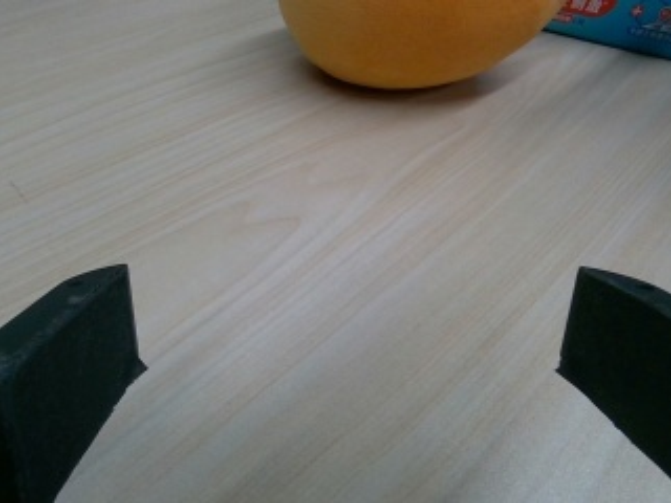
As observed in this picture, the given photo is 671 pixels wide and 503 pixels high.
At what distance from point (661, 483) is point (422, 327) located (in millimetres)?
76

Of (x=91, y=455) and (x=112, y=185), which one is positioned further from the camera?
(x=112, y=185)

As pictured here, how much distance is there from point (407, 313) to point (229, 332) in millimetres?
62

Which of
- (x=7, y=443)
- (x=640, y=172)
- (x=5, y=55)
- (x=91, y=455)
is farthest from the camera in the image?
(x=5, y=55)

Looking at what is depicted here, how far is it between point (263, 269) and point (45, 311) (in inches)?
4.05

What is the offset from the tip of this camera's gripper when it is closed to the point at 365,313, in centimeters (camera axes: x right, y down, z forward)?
(0.8, 1.4, 4.6)

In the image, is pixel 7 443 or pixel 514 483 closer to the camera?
pixel 7 443

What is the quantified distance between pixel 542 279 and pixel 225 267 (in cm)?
11.9

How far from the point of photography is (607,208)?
0.207 m

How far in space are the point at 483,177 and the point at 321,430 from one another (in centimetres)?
14.1

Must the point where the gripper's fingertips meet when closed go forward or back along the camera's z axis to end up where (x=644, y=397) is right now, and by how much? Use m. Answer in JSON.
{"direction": "back", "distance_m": 0.041}

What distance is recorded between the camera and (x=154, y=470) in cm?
12.0

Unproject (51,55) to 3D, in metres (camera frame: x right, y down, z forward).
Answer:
(-0.174, -0.120, 0.266)

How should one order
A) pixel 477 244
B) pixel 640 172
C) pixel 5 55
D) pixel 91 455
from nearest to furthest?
pixel 91 455, pixel 477 244, pixel 640 172, pixel 5 55

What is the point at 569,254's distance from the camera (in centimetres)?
18.6

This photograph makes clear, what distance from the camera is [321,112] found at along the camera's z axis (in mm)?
243

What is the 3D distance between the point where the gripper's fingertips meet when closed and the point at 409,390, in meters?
0.049

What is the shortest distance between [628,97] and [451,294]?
0.199 m

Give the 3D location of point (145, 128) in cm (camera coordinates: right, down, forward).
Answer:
(-9.5, -6.1, 22.2)

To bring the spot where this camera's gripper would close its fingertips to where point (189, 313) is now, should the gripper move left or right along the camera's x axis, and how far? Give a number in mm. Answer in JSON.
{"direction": "left", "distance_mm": 53}

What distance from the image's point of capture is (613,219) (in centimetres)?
20.2

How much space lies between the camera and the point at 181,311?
15.4cm

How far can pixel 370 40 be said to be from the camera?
0.724ft

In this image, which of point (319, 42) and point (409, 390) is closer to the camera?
point (409, 390)

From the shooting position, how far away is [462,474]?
0.127 metres

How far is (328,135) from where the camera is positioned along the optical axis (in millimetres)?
229

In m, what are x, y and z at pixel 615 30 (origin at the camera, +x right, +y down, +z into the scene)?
(0.186, -0.147, 0.312)
